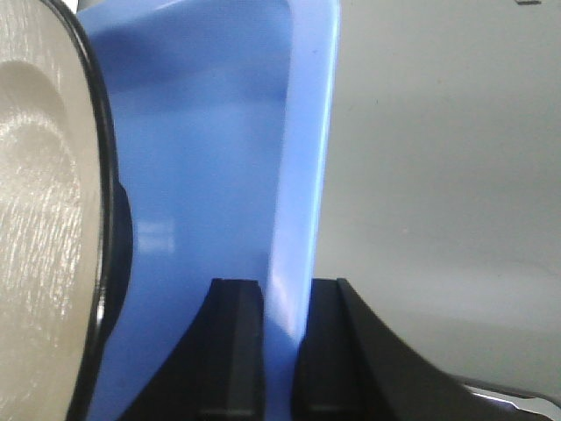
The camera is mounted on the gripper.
Range to the spot at x=455, y=392?
A) 66 millimeters
B) 30 millimeters
C) 14 millimeters
D) 7 millimeters
A)
hey which is further back, the spot at x=61, y=325 or the spot at x=121, y=31
A) the spot at x=121, y=31
B) the spot at x=61, y=325
A)
which is deeper the spot at x=69, y=160 or the spot at x=141, y=180
A) the spot at x=141, y=180
B) the spot at x=69, y=160
A)
Find the distance between the spot at x=166, y=131 and the spot at x=141, y=180.
A) 43 millimeters
B) 27 millimeters
C) 17 millimeters
D) 11 millimeters
B)
